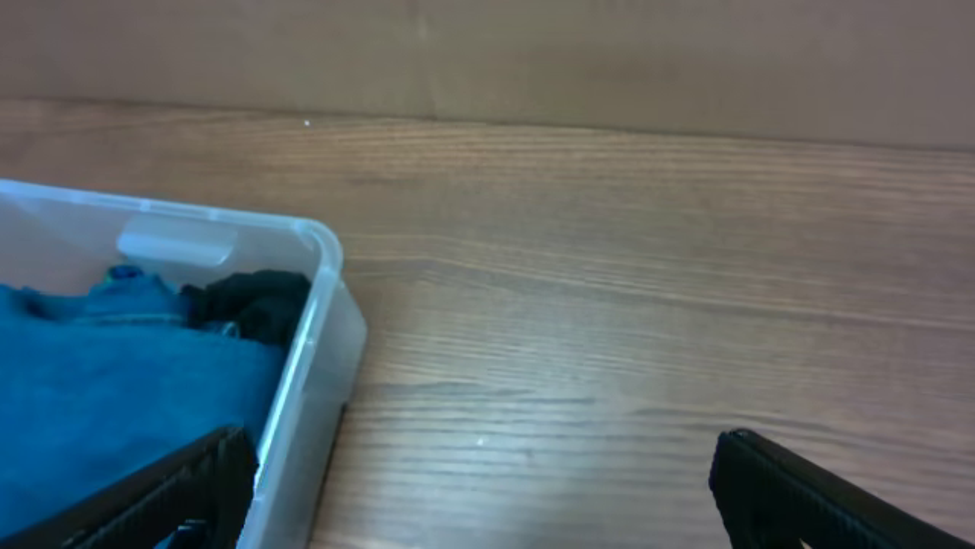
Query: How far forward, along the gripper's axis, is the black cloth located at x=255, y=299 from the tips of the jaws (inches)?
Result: ~8.8 inches
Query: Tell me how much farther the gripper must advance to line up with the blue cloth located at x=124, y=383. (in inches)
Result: ~6.0 inches
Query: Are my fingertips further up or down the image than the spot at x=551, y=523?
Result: up
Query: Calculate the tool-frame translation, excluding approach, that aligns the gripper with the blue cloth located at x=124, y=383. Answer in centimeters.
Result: 20.4 centimeters left / 10.1 centimeters down
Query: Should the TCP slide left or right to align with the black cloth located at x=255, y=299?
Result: left
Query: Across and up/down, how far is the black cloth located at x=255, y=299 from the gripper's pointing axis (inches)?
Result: 6.2 inches left / 3.3 inches down
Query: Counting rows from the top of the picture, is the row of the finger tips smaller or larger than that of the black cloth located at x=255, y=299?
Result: larger
